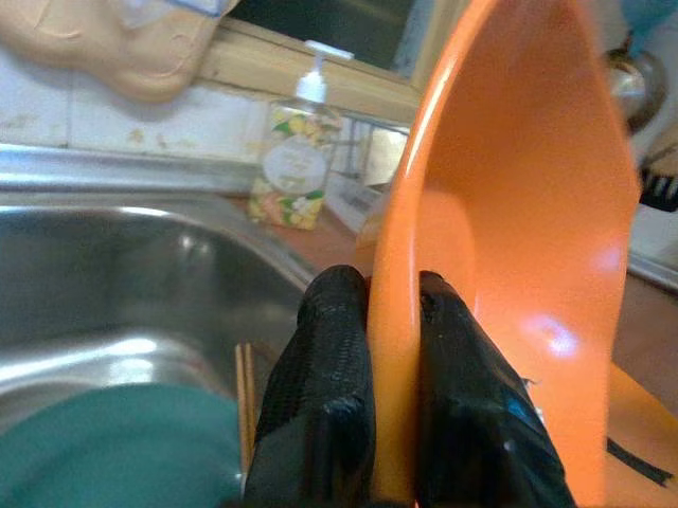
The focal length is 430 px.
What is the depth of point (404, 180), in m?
0.079
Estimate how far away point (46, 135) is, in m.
0.388
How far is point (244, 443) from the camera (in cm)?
31.8
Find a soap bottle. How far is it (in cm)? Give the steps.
Location: (302, 127)
Edge pixels: (281, 225), (321, 44)
Apparent size = √((321 − 281)² + (225 − 44)²) = 185 px
Actual size ≈ 18.0 cm
Depth = focal length × actual size / apparent size = 430 × 18.0 / 185 = 41.8 cm
